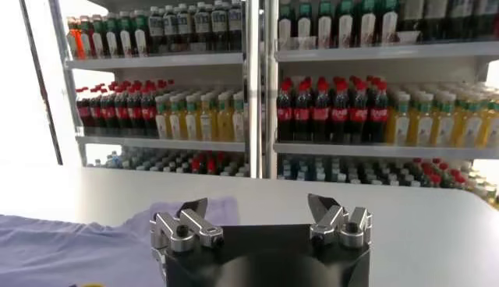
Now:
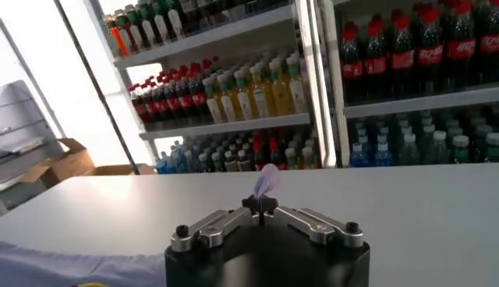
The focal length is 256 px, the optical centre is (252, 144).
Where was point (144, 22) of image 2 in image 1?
[109, 33]
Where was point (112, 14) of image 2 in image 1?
[76, 17]
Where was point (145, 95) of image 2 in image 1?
[93, 99]
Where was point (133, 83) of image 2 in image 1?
[79, 85]
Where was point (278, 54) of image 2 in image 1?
[227, 89]
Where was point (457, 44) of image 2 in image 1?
[355, 110]
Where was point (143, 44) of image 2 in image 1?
[103, 52]
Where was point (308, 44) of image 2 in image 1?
[253, 89]
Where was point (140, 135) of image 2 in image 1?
[77, 137]
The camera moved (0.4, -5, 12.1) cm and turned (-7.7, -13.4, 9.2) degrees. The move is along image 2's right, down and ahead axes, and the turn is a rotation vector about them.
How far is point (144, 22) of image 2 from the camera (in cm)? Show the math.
Match in image 1: (109, 33)
Lens distortion: small
Corrected for the turn = (109, 33) rotated by (7.7, 13.4, -9.2) degrees = (156, 23)
Disparity in x = 156 − 144 = 12 px
Pixels from centre = 156 − 252 = -96 px
Depth = (focal length × move right − pixels from centre × move ahead) / disparity = (256 × 0.4 − (-96) × 12.1) / 12 = (102.4 − (-1161.6)) / 12 = 1264 / 12 = 105.3 cm
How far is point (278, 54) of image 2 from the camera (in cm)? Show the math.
Match in image 1: (227, 89)
Lens distortion: small
Corrected for the turn = (227, 89) rotated by (7.7, 13.4, -9.2) degrees = (275, 52)
Disparity in x = 275 − 278 = -3 px, too small to triangulate
Estimated depth ≈ 106.0 cm
